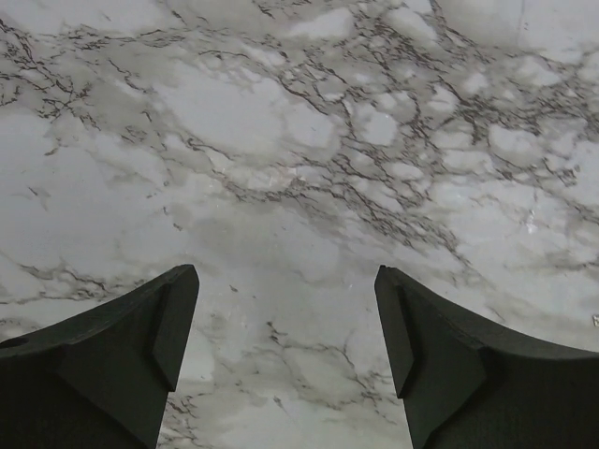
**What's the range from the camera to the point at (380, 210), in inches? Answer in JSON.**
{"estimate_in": 9.4}

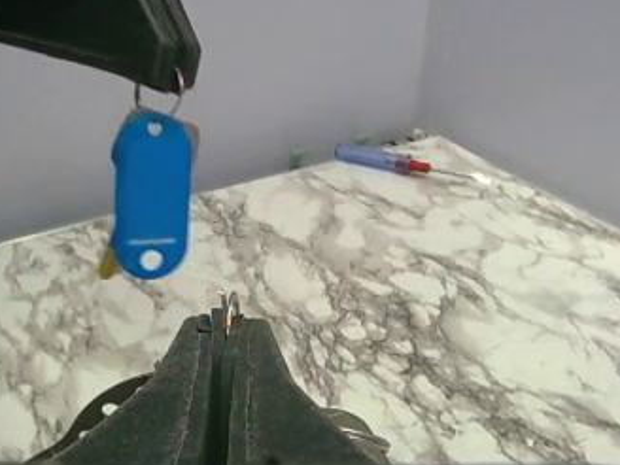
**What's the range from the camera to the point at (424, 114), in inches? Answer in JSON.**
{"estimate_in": 41.4}

